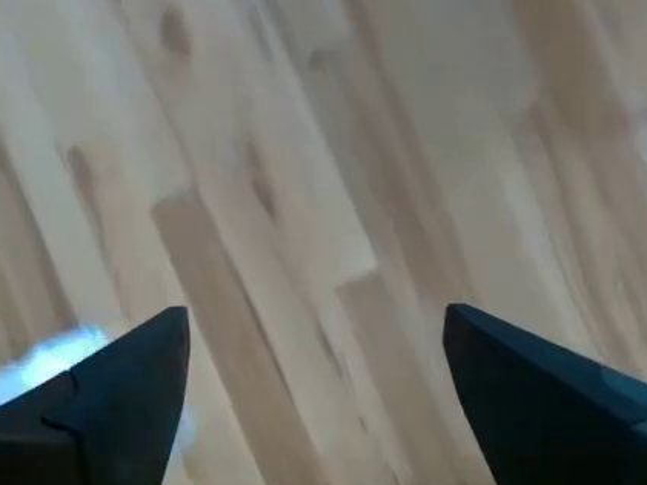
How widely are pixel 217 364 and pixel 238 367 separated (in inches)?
0.62

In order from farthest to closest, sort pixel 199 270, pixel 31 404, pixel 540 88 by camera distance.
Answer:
pixel 199 270 → pixel 540 88 → pixel 31 404

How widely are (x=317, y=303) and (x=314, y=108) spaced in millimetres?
130

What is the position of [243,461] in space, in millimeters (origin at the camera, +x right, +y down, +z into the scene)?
(-58, 157, 354)

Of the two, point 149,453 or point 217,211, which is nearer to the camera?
point 149,453

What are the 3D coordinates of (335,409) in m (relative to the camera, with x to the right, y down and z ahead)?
(0.008, 0.114, 0.344)

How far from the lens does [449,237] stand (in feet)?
1.071

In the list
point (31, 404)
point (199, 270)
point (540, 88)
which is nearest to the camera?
point (31, 404)

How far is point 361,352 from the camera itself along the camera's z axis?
0.339 meters

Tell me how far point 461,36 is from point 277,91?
0.119m

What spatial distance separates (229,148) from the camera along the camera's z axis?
13.20 inches

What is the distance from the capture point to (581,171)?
31.6 centimetres

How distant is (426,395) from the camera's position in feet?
1.105

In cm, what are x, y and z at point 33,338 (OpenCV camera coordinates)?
(-22.4, 7.4, 36.3)

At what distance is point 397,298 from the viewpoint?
33.3 centimetres

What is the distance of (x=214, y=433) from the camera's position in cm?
35.4

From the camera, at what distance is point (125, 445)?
0.226ft

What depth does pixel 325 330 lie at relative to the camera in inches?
13.38

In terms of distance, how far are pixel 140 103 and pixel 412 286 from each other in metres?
0.225

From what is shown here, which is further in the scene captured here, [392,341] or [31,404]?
[392,341]

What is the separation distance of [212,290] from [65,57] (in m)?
0.200

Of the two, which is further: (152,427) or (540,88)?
(540,88)

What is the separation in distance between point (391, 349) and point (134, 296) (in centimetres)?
18.5
